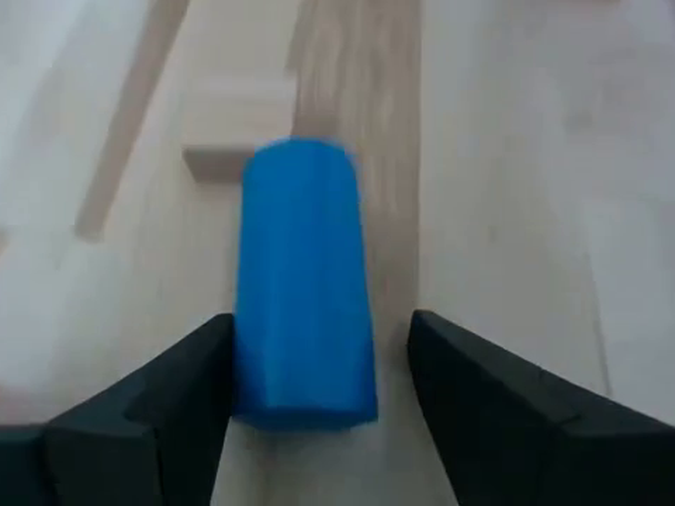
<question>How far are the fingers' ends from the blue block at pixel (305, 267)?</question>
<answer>0.02 m</answer>
